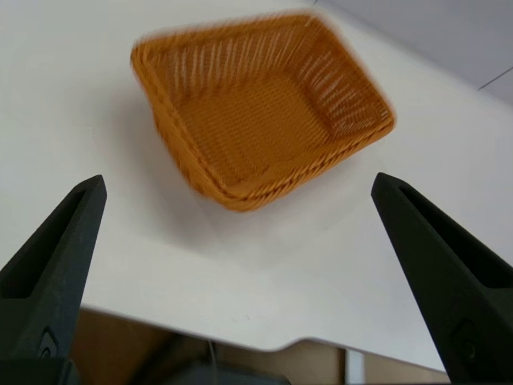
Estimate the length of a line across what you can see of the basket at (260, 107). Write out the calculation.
True size: about 19.1 cm
Edge pixels: (219, 25), (309, 180)
Size in the image = sqrt((309 - 219)^2 + (180 - 25)^2) = 179 px
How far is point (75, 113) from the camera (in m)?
0.365
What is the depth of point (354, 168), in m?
0.508
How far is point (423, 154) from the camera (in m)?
0.585
